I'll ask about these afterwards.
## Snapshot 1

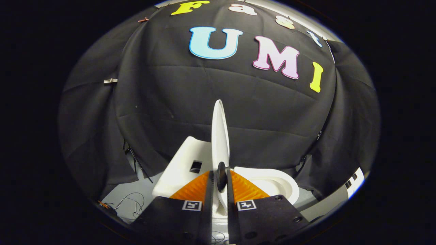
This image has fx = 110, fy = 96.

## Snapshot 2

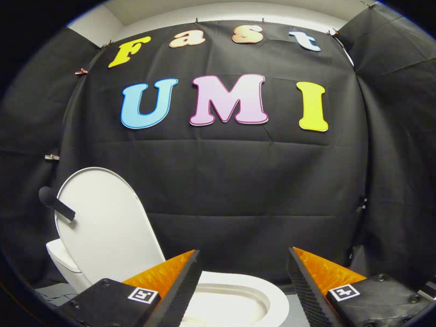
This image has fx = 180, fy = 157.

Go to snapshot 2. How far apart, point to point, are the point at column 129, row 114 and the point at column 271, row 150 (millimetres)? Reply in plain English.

Just about 754 mm.

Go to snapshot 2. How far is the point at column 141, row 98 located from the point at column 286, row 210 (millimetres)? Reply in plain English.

Roughly 979 mm.

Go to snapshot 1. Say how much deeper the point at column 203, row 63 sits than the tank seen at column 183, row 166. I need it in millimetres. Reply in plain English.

Something like 220 mm.

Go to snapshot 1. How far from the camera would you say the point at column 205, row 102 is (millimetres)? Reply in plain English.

637 mm.

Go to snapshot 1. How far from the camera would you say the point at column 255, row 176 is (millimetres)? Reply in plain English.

It's 529 mm away.

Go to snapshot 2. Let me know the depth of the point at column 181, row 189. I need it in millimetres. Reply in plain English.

774 mm or so.

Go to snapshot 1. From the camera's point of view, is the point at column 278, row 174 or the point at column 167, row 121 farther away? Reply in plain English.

I'd go with the point at column 167, row 121.

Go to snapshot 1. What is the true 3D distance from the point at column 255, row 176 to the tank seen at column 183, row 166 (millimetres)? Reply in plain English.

Looks like 405 mm.

